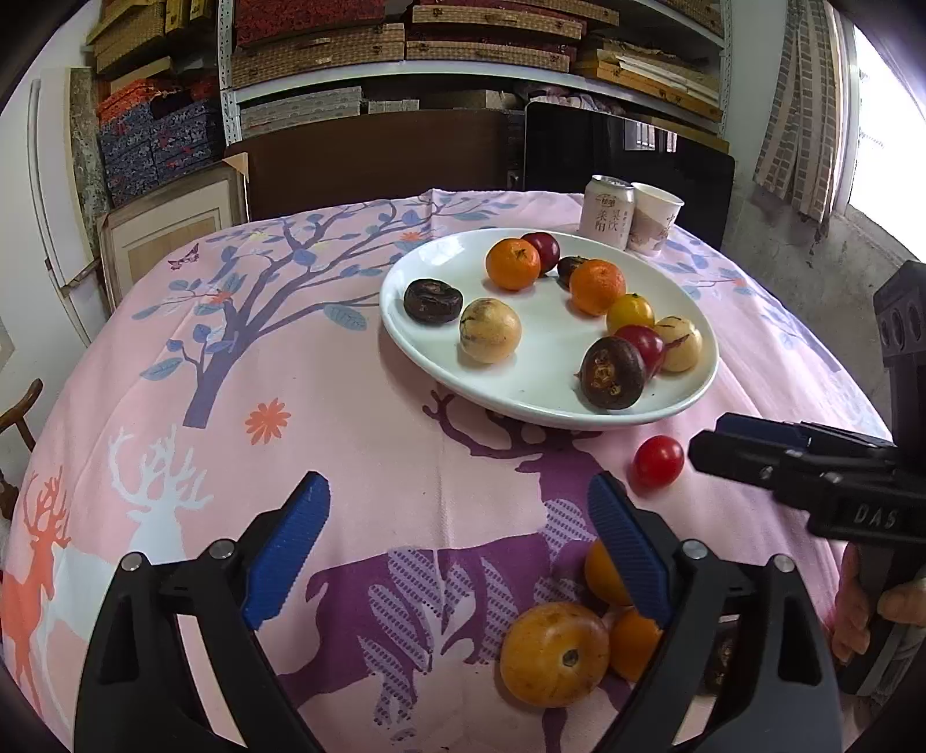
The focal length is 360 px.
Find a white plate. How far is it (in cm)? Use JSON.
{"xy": [535, 385], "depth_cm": 21.5}
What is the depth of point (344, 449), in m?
0.19
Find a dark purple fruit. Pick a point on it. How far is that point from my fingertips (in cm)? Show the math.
Where the fingertips would meet: at (456, 474), depth ≈ 13.1 cm
Dark purple fruit: at (432, 302), depth ≈ 24.1 cm
Ahead = object depth - fingertip depth = 24.1 - 13.1 = 11.0 cm
Right of the fingertips ≈ -1.7 cm
Down from the fingertips ≈ -8.9 cm
Straight-line distance = √(ahead² + right² + down²) = √(11.0² + (-1.7)² + (-8.9)²) = 14.3 cm
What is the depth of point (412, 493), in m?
0.17
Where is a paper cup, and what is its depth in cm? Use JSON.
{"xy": [657, 207], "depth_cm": 34.6}
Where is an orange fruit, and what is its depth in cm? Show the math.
Pixel: (513, 262)
Opposite edges: (485, 264), (540, 264)
Size in pixels = 540 - 485 = 55 px
Physical size ≈ 4.5 cm
Depth = focal length × physical size / size in pixels = 360 × 4.5 / 55 = 29.5 cm
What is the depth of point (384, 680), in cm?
10.3
